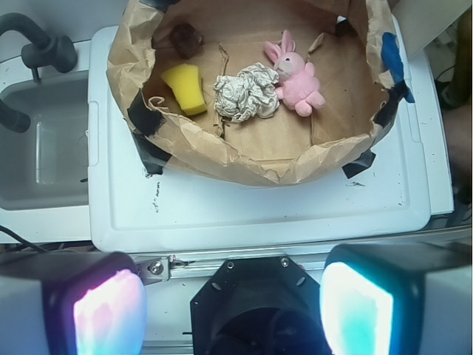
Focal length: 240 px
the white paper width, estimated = 66 mm
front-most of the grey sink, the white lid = The white lid
